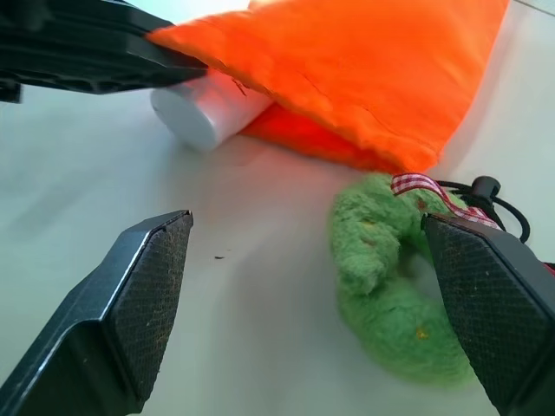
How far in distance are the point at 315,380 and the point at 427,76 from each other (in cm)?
13.1

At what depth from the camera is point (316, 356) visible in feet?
0.345

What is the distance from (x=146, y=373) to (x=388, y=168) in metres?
0.113

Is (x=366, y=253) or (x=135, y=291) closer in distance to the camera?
(x=135, y=291)

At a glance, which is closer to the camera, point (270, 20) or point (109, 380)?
point (109, 380)

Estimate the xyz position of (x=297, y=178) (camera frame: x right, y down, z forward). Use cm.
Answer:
(1.0, -1.3, 14.9)

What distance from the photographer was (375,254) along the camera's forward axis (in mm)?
109

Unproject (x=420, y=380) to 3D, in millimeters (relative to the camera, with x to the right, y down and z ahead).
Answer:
(41, 48, 95)

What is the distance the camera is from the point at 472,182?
14.1 cm

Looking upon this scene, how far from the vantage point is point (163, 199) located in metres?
0.147

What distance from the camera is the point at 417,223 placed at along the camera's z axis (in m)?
0.115

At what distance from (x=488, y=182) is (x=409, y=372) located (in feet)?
0.280

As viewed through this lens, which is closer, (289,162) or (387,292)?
(387,292)

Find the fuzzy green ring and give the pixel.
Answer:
(389, 286)

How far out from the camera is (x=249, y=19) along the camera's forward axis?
12.4cm

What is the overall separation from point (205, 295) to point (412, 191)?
8.0 cm

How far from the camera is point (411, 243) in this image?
0.122 m

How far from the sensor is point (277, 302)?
0.117 meters
